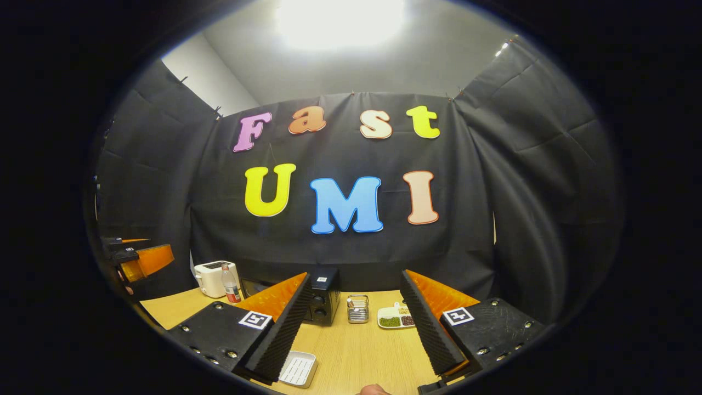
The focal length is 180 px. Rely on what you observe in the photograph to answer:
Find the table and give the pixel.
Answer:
[356,356]

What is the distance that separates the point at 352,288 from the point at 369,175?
0.607 meters

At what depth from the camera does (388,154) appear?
831 millimetres

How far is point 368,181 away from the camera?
0.815 meters

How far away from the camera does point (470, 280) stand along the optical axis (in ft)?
2.155

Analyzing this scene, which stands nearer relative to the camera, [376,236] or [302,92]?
[376,236]

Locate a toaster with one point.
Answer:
(211, 277)

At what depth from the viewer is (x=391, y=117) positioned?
888 millimetres

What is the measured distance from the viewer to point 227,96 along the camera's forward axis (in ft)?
4.543

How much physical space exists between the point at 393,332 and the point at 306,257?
1.779 feet

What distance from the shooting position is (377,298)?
25.58 inches

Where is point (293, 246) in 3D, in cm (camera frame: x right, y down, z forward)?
(-28.5, 24.4, 78.6)

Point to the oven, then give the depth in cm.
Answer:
(323, 304), 43.7 cm

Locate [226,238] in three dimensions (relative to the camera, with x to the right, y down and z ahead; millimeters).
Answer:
(-723, 238, 798)

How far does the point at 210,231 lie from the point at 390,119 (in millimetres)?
1295

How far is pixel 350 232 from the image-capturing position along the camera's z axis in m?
0.784

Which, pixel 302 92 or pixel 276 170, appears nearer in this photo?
pixel 276 170

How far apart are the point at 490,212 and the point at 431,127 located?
2.038 ft

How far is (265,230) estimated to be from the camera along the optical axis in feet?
2.641
